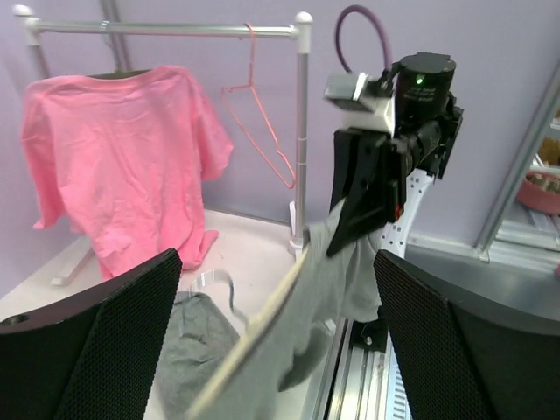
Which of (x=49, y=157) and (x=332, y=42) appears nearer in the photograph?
(x=49, y=157)

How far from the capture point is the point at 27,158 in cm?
55.8

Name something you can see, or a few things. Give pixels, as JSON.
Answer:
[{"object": "thin pink wire hanger", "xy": [262, 122]}]

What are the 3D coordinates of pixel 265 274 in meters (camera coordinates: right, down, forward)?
(-0.038, 0.146, 0.818)

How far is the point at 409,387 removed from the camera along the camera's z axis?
108 millimetres

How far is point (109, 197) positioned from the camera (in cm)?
66.5

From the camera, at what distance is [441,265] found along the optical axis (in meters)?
0.849

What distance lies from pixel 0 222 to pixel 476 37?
1046 millimetres

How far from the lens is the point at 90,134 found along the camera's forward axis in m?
0.618

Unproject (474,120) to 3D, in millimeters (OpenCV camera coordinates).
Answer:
(422, -203, 738)

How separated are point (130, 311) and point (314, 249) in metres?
0.239

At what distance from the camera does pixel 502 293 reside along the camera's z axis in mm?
771

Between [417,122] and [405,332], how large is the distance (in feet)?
1.025

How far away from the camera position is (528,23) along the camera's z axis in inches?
24.40

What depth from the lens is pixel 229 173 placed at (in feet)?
3.438

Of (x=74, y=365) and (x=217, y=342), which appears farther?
(x=217, y=342)

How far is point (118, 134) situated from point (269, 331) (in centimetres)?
54.1

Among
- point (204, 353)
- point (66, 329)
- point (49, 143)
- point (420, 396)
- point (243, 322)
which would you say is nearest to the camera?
point (66, 329)
